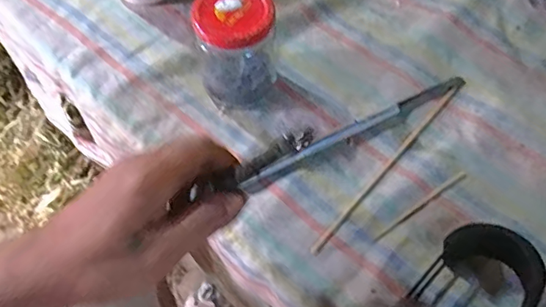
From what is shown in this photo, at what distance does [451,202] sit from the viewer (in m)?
0.39

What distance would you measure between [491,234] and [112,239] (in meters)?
0.25

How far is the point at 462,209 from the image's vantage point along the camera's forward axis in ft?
1.27

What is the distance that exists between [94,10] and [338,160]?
30.3 cm

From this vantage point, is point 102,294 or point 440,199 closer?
point 102,294

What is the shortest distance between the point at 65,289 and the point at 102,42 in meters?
0.30

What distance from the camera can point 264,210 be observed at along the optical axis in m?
0.39

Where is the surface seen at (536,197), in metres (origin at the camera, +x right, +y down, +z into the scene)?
(0.211, 0.035, 0.388)

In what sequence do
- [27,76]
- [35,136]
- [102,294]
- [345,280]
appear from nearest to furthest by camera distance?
[102,294]
[345,280]
[27,76]
[35,136]

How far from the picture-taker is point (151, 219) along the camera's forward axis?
27.1 cm

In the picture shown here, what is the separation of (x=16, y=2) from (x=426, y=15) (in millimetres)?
426

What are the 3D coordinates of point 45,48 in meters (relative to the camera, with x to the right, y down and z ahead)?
(-0.227, -0.105, 0.484)

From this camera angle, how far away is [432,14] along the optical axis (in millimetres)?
488

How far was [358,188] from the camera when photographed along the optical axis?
0.40m

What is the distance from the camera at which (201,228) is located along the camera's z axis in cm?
27.9

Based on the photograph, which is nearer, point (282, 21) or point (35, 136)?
point (282, 21)

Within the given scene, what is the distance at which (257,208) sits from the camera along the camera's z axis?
38.8cm

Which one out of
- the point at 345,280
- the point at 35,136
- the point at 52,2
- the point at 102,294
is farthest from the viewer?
the point at 35,136

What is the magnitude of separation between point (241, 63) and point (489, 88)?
22.6cm

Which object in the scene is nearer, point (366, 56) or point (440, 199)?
point (440, 199)

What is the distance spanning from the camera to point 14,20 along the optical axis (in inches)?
19.74

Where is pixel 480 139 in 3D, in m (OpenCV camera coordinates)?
(0.179, -0.012, 0.418)

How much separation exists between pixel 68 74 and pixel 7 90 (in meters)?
0.56
